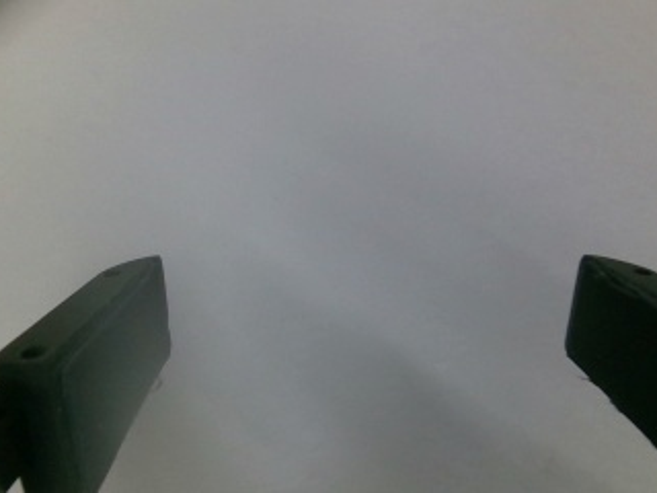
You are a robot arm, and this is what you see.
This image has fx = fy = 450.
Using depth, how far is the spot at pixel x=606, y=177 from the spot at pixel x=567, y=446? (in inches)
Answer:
4.4 in
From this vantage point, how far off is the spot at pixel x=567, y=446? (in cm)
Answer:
13.2 cm
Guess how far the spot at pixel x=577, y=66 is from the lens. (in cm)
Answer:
21.7 cm
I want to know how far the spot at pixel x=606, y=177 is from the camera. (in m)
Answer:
0.184 m
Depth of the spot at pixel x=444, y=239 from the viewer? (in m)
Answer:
0.165 m
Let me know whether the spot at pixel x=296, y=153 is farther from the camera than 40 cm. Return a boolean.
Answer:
false
